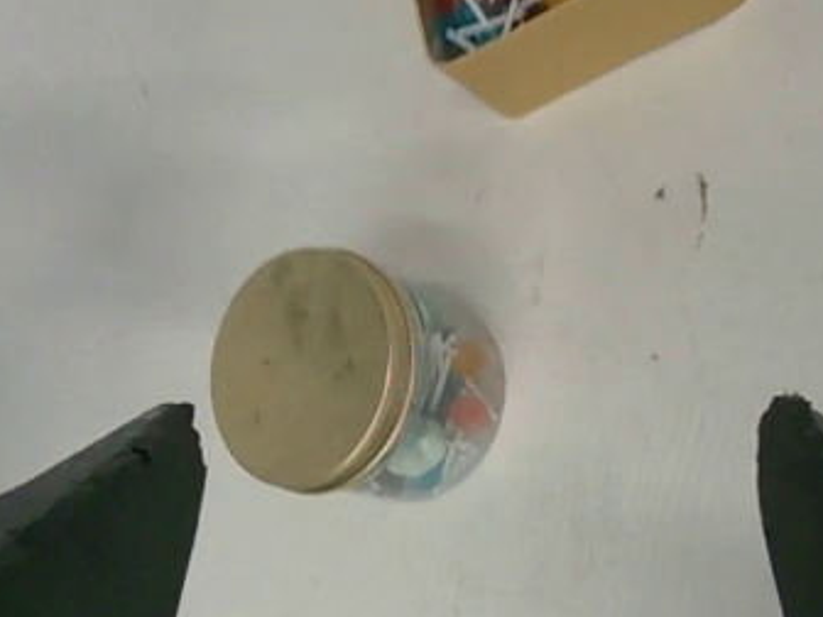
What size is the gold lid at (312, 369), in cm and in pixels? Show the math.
Real span ≈ 8.4 cm
Endpoints: (312, 250), (312, 490)
Span in pixels = 490 - 250 = 240 px
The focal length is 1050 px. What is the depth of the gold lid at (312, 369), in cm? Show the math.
Distance = focal length * real span / span in pixels = 1050 * 8.4 / 240 = 36.8 cm
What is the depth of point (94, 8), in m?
0.593
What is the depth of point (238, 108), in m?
0.509
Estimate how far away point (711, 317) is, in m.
0.361
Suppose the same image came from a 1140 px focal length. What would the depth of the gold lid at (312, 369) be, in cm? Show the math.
Distance = focal length * real span / span in pixels = 1140 * 8.4 / 240 = 39.9 cm
